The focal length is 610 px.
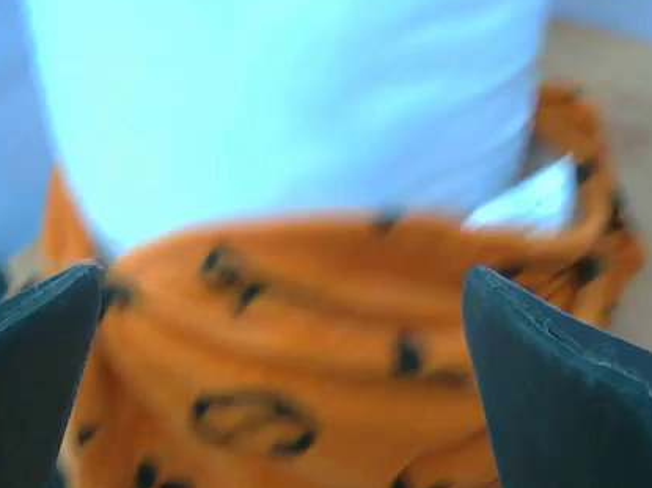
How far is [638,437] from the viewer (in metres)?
0.075

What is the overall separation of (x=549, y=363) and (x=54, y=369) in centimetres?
9.4

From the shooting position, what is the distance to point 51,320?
4.76 inches

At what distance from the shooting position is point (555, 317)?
4.36 inches

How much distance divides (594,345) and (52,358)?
10.0cm

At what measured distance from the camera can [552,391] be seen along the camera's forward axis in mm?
101

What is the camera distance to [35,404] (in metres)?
0.115

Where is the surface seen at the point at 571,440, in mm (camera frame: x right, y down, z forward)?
(36, 29, 94)

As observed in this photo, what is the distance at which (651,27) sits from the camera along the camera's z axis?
65.3 cm

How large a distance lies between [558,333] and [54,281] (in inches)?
3.91

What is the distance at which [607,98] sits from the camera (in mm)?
602

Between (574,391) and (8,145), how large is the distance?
796mm

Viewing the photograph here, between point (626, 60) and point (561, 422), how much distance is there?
637mm

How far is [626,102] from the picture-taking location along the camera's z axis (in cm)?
59.2

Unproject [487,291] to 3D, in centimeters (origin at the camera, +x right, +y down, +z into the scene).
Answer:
(3.5, 1.0, 13.3)

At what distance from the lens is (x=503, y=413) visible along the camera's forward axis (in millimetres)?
124

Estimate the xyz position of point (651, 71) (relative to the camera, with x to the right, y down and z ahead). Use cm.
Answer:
(32.6, -17.3, 60.8)
